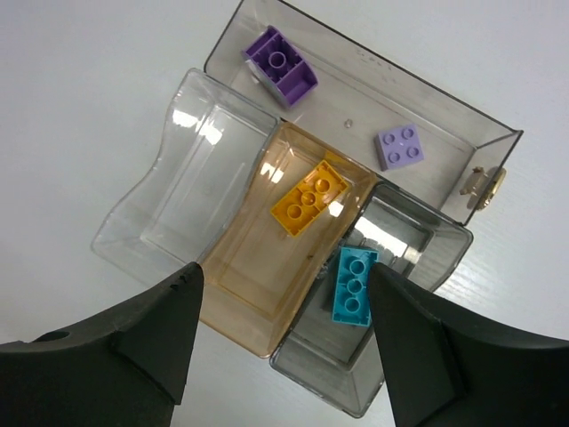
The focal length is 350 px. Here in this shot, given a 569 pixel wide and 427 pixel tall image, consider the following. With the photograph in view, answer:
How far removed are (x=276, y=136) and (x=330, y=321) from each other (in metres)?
0.17

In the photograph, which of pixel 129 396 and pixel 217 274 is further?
pixel 217 274

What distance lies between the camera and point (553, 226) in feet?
0.99

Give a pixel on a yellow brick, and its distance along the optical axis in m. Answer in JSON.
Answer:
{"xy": [309, 197], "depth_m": 0.303}

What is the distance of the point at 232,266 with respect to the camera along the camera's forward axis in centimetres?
32.1

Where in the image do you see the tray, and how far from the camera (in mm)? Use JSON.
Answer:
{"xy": [133, 213], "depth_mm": 305}

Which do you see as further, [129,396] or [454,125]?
[454,125]

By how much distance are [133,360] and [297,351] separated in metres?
0.24

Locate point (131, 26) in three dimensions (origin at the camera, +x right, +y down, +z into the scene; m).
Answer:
(-0.148, -0.178, 0.324)

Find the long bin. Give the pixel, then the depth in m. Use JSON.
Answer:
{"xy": [356, 98], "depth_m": 0.312}

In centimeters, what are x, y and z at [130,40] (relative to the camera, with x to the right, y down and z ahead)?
(-14.9, -16.4, 32.5)

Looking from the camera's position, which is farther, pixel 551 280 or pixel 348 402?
pixel 551 280

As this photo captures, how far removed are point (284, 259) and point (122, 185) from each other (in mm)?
168

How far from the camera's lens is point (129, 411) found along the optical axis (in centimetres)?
7.9

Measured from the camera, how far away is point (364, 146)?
0.31 meters

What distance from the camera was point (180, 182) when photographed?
1.060 feet

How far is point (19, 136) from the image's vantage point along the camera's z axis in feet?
1.09

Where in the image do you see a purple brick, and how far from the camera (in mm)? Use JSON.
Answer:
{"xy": [280, 67], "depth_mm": 272}

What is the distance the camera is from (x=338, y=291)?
0.966 ft

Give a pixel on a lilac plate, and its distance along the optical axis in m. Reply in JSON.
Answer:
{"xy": [399, 147], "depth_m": 0.290}

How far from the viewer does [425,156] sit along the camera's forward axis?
1.013 feet

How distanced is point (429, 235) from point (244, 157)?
0.591 ft

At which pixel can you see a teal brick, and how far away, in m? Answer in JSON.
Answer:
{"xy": [353, 285], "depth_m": 0.294}
